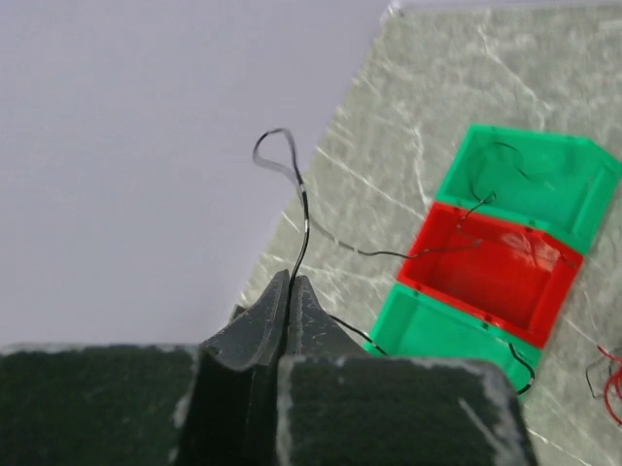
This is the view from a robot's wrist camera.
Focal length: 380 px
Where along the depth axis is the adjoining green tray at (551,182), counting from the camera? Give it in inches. Estimated at 20.0 inches.
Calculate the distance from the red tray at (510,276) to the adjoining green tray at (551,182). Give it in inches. roughly 5.5 inches
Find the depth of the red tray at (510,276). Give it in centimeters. Depth: 49.8 centimeters.
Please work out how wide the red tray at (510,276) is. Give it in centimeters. About 11.8 centimeters across.
